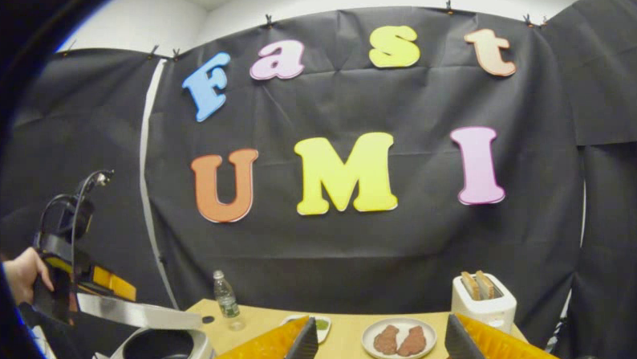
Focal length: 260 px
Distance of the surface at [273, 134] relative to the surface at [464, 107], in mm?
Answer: 736 mm
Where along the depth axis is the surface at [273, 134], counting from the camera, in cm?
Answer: 100.6 cm
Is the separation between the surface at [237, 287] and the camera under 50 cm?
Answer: no
